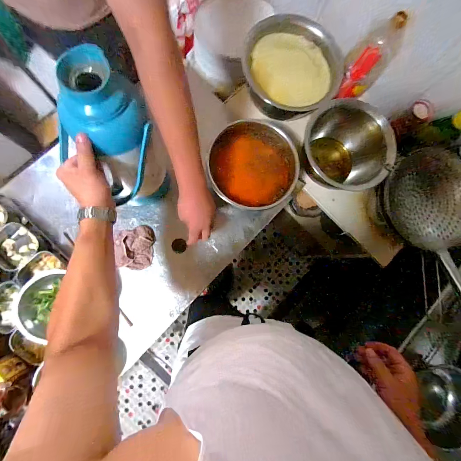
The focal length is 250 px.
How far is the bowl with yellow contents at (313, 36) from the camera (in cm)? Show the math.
Edges: (291, 13), (291, 119)
Physical span ≈ 33.0 cm
Span in the image = 119 - 13 = 106 px
Depth = focal length · physical span / span in the image = 250 · 33.0 / 106 = 77.8 cm
